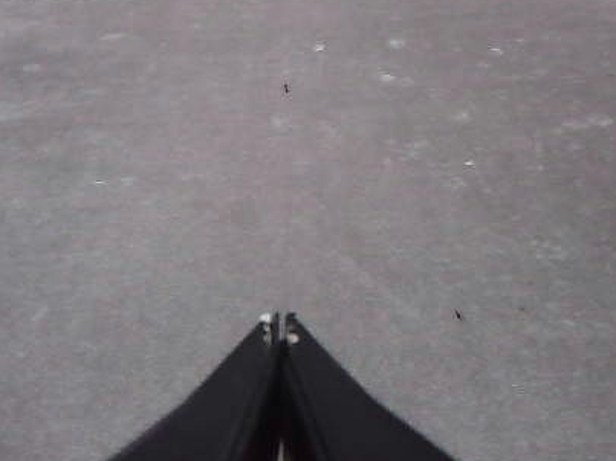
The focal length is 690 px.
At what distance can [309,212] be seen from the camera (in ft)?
1.25

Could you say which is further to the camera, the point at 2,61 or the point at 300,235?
the point at 2,61

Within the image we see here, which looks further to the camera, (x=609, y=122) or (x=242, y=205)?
(x=609, y=122)

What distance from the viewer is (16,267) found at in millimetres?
347

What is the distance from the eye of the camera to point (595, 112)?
469 millimetres

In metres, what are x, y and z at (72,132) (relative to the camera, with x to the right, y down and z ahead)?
(-0.162, -0.068, 0.469)

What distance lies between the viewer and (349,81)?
52.3 centimetres

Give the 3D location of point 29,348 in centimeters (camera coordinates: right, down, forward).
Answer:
(-12.1, 5.2, 30.1)

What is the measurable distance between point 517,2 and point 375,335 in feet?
1.55

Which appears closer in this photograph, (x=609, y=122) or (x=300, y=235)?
(x=300, y=235)

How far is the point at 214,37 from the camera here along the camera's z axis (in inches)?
24.07

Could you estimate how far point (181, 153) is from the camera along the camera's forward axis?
1.443 feet

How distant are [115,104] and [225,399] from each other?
441mm

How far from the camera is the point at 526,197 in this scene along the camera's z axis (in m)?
0.39

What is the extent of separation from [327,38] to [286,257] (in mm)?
309

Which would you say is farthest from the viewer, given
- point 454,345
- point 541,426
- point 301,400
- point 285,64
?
point 285,64

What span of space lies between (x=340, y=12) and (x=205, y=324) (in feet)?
1.42

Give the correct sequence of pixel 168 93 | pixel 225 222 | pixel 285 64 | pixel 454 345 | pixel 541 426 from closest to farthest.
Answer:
pixel 541 426 → pixel 454 345 → pixel 225 222 → pixel 168 93 → pixel 285 64

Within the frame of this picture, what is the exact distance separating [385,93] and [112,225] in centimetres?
22.9

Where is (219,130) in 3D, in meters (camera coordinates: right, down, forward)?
(-0.060, -0.068, 0.465)

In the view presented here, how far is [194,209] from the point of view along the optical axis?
0.39 metres

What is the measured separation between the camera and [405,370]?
0.941ft

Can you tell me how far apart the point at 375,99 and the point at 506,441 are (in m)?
0.29
